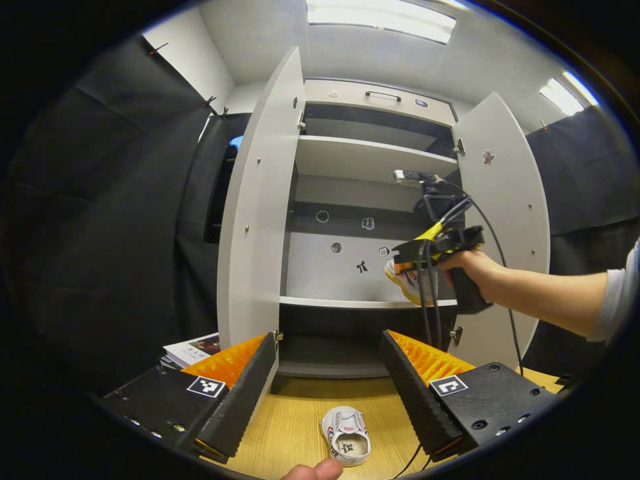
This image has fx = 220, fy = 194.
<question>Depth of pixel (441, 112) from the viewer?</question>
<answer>55.0 cm</answer>
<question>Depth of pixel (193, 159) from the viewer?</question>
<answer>88.3 cm</answer>
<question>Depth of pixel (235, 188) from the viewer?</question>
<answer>22.3 cm</answer>
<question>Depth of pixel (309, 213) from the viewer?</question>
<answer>71.5 cm</answer>
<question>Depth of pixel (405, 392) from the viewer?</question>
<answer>7.9 cm</answer>
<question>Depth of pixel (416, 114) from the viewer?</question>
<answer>54.4 cm</answer>
